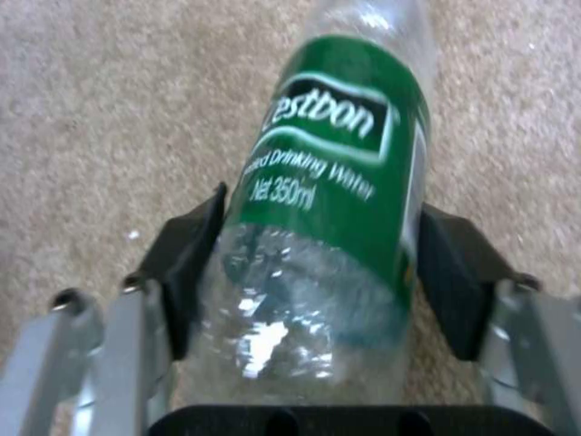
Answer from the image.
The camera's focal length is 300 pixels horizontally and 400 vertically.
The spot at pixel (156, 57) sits 0.168m from the camera.
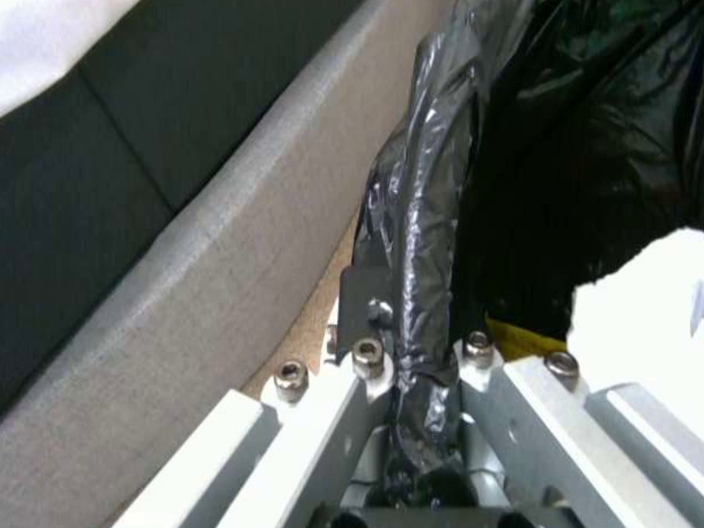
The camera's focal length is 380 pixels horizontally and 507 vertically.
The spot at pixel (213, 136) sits 0.343m from the camera.
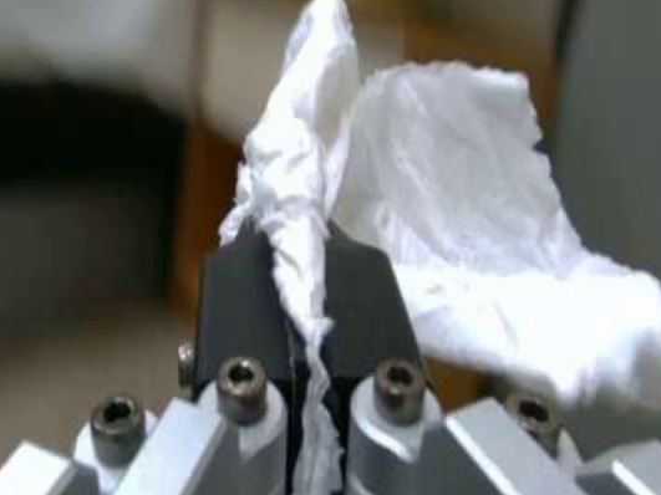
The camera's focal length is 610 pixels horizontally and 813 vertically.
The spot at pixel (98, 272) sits 0.808m from the camera.
